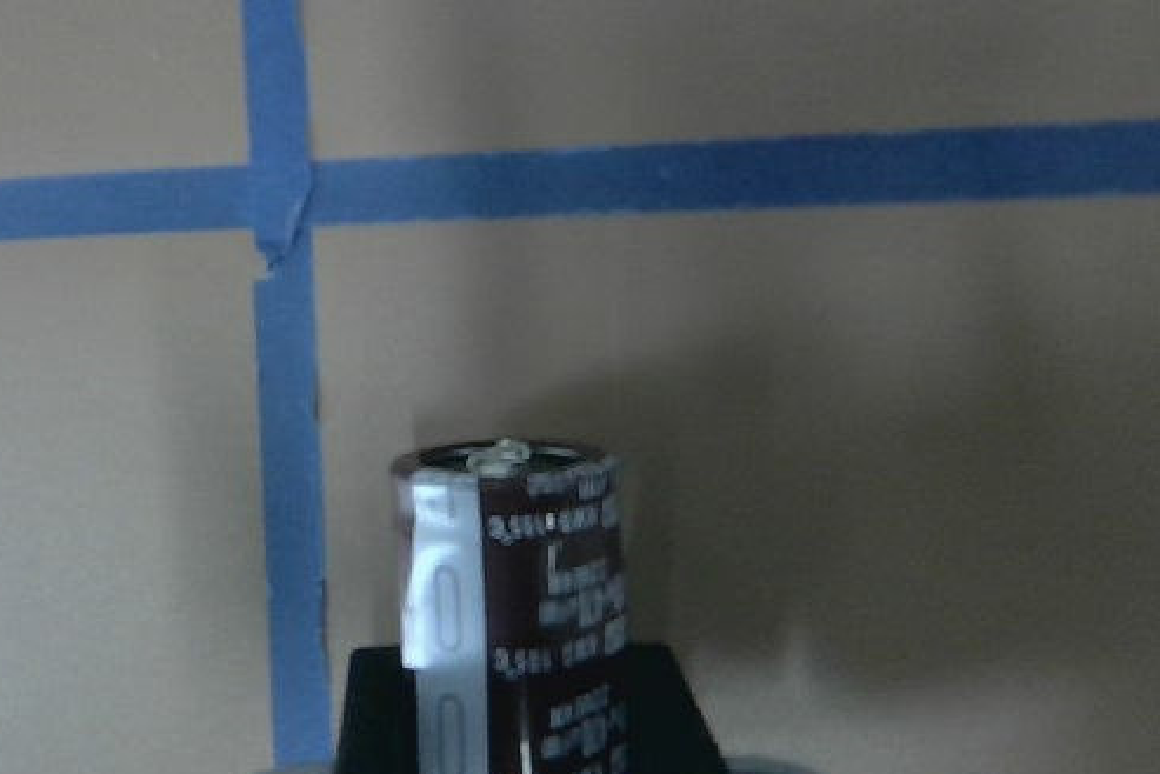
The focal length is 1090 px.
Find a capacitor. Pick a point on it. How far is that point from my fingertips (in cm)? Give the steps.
Where the fingertips would meet: pixel (507, 714), depth ≈ 16.0 cm
Capacitor: pixel (514, 601), depth ≈ 13.1 cm
Ahead = object depth − fingertip depth = 13.1 − 16.0 = -2.9 cm
Right of the fingertips ≈ -0.1 cm
Down from the fingertips ≈ -2.4 cm
Straight-line distance = √(ahead² + right² + down²) = √((-2.9)² + (-0.1)² + (-2.4)²) = 3.8 cm
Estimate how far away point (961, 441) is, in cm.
14.9
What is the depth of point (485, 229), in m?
0.161
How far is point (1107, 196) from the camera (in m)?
0.143
